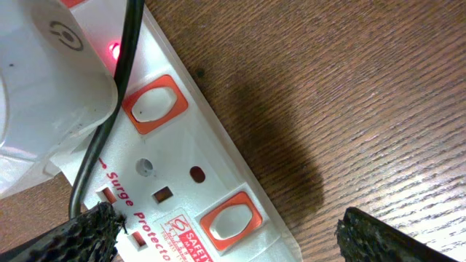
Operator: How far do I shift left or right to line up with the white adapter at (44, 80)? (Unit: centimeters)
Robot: Around 4.6 centimeters left.
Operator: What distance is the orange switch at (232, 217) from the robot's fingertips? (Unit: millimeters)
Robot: 3 millimeters, roughly.
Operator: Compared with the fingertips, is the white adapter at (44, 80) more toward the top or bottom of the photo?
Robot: The white adapter at (44, 80) is nearer the top of the photo than the fingertips.
